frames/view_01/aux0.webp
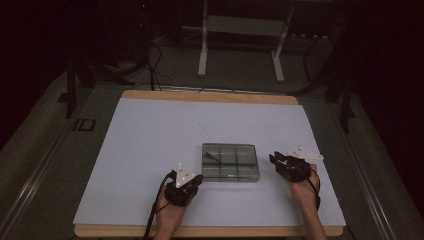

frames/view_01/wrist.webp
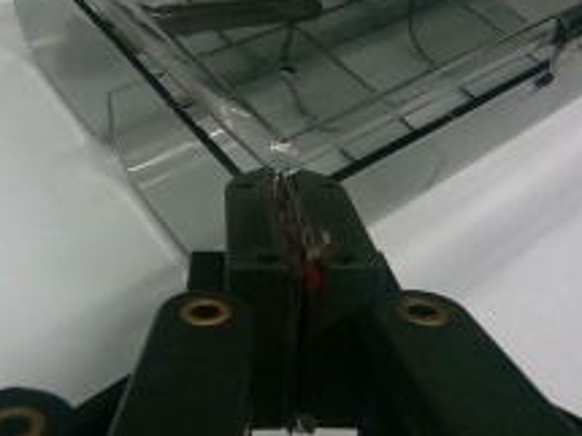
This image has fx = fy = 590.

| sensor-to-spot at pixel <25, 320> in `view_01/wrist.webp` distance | 13 cm. |
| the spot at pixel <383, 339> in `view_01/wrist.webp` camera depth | 7 cm. |
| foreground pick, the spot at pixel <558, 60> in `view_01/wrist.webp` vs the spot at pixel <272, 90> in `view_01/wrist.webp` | The spot at pixel <558, 60> in `view_01/wrist.webp`. |
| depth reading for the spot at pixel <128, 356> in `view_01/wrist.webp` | 13 cm. |
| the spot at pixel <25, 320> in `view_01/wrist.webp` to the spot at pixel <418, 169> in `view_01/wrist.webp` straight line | 10 cm. |
